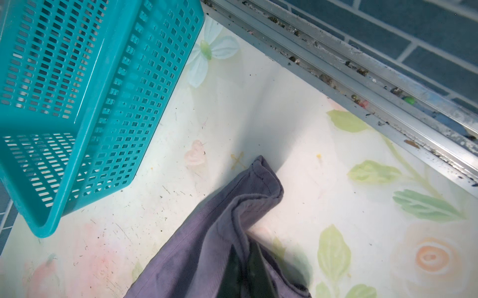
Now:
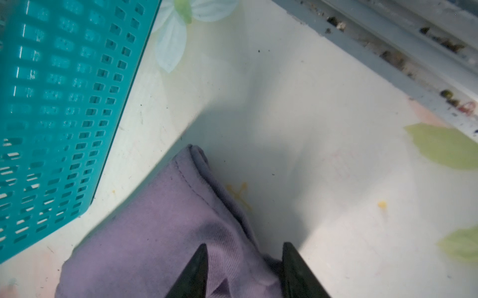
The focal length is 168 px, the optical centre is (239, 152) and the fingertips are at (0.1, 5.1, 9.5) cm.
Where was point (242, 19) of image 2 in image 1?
[240, 58]
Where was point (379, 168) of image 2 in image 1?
[316, 135]
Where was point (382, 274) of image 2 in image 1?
[321, 197]
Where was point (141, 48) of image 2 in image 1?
[179, 74]
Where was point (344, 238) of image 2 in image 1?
[300, 178]
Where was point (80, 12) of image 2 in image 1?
[148, 50]
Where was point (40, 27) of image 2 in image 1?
[129, 57]
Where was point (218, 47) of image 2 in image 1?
[227, 73]
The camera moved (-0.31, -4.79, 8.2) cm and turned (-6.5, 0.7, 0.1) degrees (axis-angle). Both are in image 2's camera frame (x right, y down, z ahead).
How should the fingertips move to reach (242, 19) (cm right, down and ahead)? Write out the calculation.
Same point in image 1: (240, 58)
Lens distortion: small, but non-square pixels can throw off triangulation
Depth ≈ 12.6 cm
Right of the camera ≈ 0.2 cm
Down from the camera ≈ -9.3 cm
Offset = (right, down, depth) − fingertips = (0.2, -9.3, 12.6) − (0.1, 5.1, 9.5) = (0.1, -14.4, 3.1) cm
Between the fingers? no
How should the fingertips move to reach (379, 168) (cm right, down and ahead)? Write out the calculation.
Same point in image 1: (316, 135)
Lens distortion: small
Without the rotation = (316, 135) rotated by (6.5, -0.7, -0.1) degrees = (315, 115)
Parallax in x = 315 − 379 = -64 px
Pixels from centre = 315 − 239 = 76 px
Depth = (focal length × move right − pixels from centre × move ahead) / parallax = (168 × (-0.31) − 76 × 8.2) / (-64) = (-52.08 − 623.2) / (-64) = -675.28 / (-64) = 10.6 cm
Right of the camera = (x − centre x) × depth / focal length = (379 − 239) × 10.6 / 168 = 8.8 cm
Down from the camera = (y − centre y) × depth / focal length = (168 − 152) × 10.6 / 168 = 1.0 cm
Offset = (right, down, depth) − fingertips = (8.8, 1.0, 10.6) − (0.1, 5.1, 9.5) = (8.7, -4.1, 1.1) cm
Between the fingers? no
